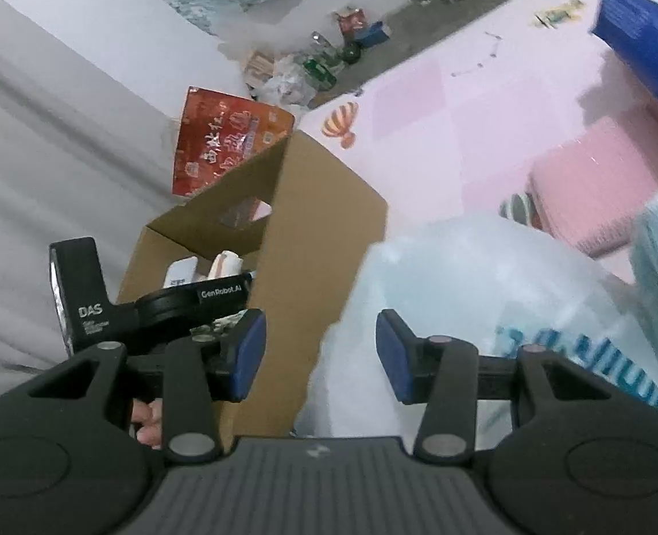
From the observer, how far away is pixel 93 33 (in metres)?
1.324

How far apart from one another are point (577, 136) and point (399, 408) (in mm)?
241

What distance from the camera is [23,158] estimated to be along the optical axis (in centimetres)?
128.4

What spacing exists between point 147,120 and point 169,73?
0.781 feet

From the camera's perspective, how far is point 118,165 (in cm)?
159.0

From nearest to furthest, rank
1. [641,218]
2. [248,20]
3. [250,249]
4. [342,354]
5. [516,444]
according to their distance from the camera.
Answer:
1. [516,444]
2. [641,218]
3. [342,354]
4. [250,249]
5. [248,20]

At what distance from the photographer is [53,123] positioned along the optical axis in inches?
54.61

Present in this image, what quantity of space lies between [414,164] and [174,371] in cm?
38.4

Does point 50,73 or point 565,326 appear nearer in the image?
point 565,326

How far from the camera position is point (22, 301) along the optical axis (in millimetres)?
1205

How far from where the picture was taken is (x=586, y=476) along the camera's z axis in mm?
48

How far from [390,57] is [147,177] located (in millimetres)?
1102

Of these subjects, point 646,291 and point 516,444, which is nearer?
point 516,444

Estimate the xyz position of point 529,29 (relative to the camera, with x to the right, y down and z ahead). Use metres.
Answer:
(0.223, -0.253, 0.380)

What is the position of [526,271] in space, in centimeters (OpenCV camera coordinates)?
(10.1, 0.4, 20.4)

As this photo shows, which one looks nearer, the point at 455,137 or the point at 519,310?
the point at 519,310

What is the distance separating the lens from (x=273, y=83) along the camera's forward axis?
5.678ft

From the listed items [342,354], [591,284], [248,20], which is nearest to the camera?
[591,284]

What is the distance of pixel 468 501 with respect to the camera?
48 mm

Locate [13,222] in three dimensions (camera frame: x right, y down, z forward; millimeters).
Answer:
(-1126, -133, 1228)

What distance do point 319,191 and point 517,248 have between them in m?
0.168

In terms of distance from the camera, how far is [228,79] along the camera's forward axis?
185.1 cm

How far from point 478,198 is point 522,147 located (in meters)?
0.061
